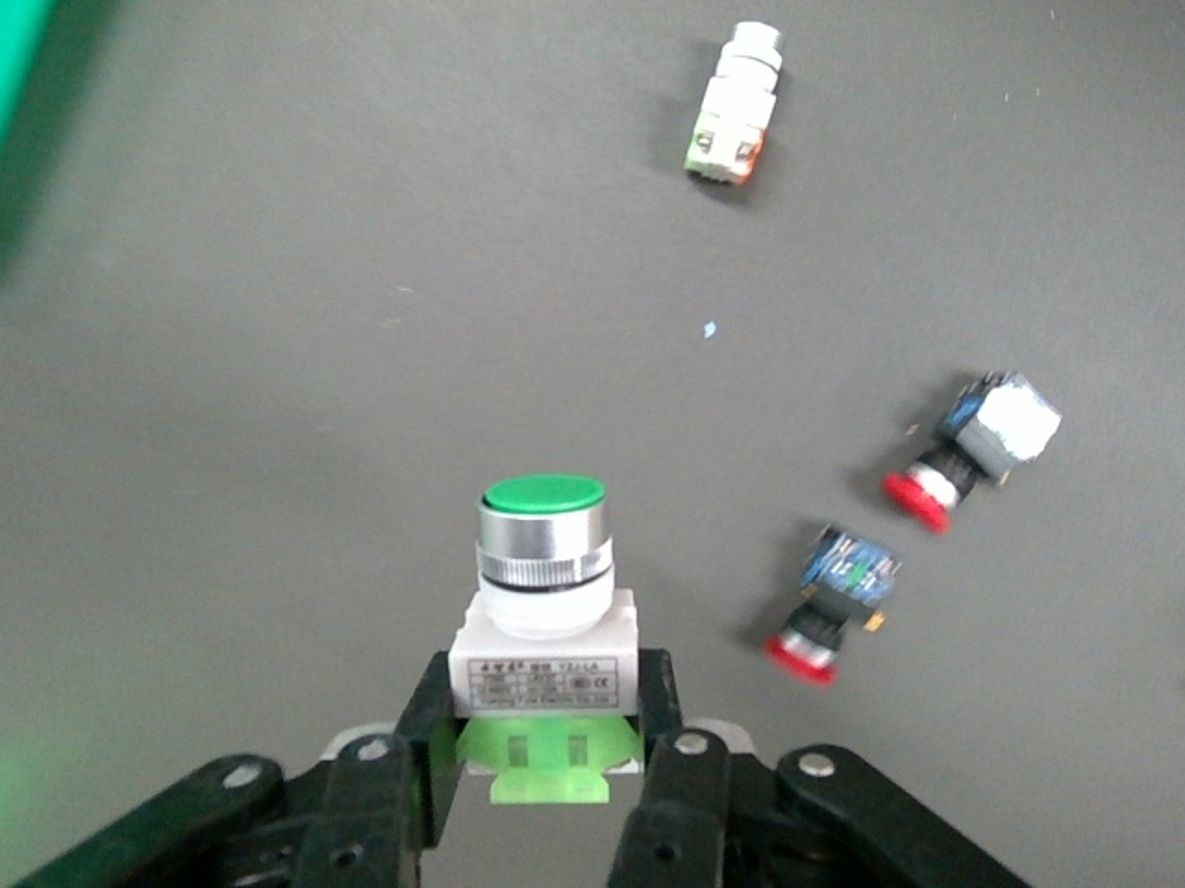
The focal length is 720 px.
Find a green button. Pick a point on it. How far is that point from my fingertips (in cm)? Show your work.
Where the fingertips would meet: at (553, 722), depth ≈ 16.4 cm
Green button: at (532, 494), depth ≈ 14.5 cm
Forward = object depth - fingertip depth = 14.5 - 16.4 = -1.9 cm
Right of the fingertips ≈ -0.3 cm
Down from the fingertips ≈ -5.4 cm
Straight-line distance = √(forward² + right² + down²) = √((-1.9)² + (-0.3)² + (-5.4)²) = 5.7 cm
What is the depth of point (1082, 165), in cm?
34.0
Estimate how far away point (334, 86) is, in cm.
35.4
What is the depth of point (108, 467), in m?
0.396
